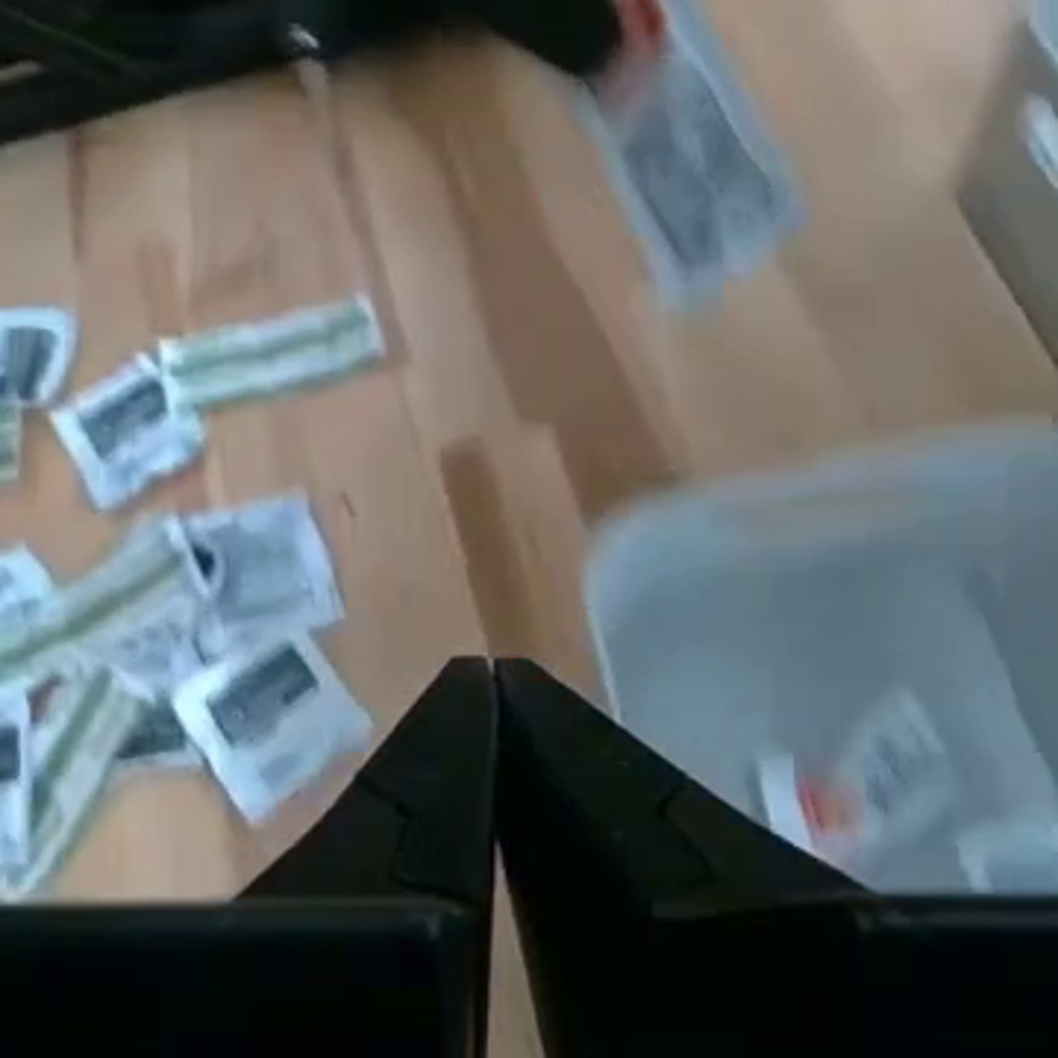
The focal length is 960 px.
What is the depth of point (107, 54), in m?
0.425
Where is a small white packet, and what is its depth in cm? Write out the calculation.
Pixel: (271, 718)
Edges: (209, 762), (331, 670)
Apparent size = sqrt((331 - 209)^2 + (762 - 670)^2) = 153 px
Real size ≈ 5.1 cm
Depth = focal length * real size / apparent size = 960 * 5.1 / 153 = 32.0 cm
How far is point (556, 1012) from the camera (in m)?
0.077
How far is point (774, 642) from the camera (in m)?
0.310
